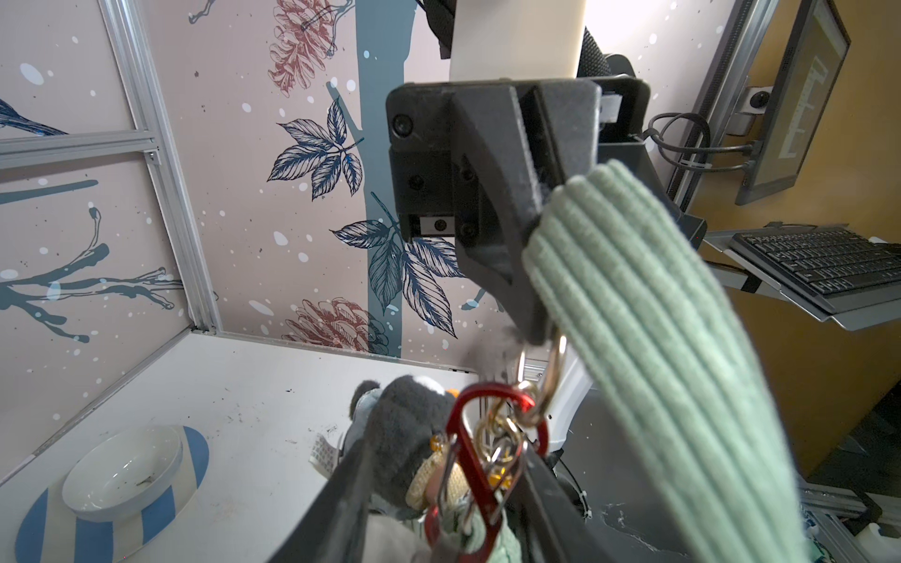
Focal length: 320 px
### How far left/right, up/down and in/out from the fingertips is the red carabiner located at x=517, y=397 (cm)?
2.0 centimeters to the right / 2.0 centimeters up / 0.2 centimeters forward

